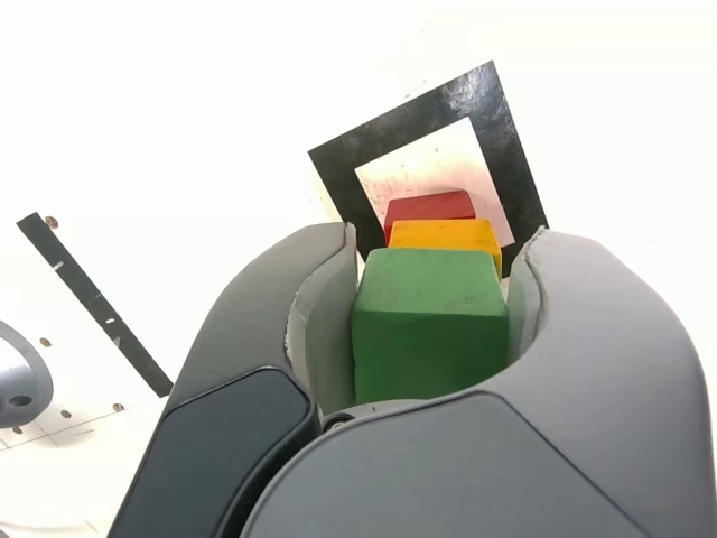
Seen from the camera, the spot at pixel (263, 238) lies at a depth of 25.2cm.
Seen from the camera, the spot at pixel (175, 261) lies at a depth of 26.7cm.
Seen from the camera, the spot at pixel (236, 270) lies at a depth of 26.4cm.
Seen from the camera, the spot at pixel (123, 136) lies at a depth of 23.6cm.
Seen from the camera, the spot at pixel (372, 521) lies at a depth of 5.0cm.
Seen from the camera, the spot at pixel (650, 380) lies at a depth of 6.1cm.
